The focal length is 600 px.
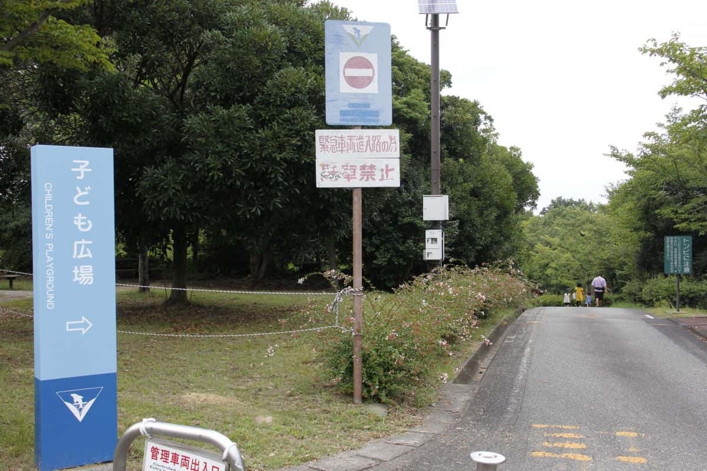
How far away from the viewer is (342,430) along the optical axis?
5.42 metres

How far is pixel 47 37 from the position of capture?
8445mm

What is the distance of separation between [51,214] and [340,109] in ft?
10.2

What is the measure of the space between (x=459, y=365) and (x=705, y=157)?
20278 millimetres

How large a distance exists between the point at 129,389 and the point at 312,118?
569 cm

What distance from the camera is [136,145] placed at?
11.0 meters

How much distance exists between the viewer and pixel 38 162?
427cm

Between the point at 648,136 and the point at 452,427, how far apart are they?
2493 cm

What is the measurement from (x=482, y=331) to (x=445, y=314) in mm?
3083

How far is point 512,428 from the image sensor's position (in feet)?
19.0

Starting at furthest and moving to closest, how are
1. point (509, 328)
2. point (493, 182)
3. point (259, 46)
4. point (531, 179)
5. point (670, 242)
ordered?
point (531, 179) → point (493, 182) → point (670, 242) → point (509, 328) → point (259, 46)

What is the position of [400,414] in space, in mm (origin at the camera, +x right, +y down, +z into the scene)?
(477, 1804, 6039)

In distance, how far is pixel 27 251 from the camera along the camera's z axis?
2553 centimetres

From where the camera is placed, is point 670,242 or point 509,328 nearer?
point 509,328

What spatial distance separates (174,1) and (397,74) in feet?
46.2

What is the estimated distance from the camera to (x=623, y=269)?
114 feet

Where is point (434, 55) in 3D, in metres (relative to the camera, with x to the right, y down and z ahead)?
(1.75, -3.90, 12.96)

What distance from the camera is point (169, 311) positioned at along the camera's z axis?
516 inches

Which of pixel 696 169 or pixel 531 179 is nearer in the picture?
pixel 696 169

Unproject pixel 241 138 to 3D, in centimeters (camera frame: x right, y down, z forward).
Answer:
(-190, -164, 1017)

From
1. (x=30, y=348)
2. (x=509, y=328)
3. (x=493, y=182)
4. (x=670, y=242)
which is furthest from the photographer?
(x=493, y=182)

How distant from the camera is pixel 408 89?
2539 centimetres

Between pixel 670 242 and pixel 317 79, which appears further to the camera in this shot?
pixel 670 242
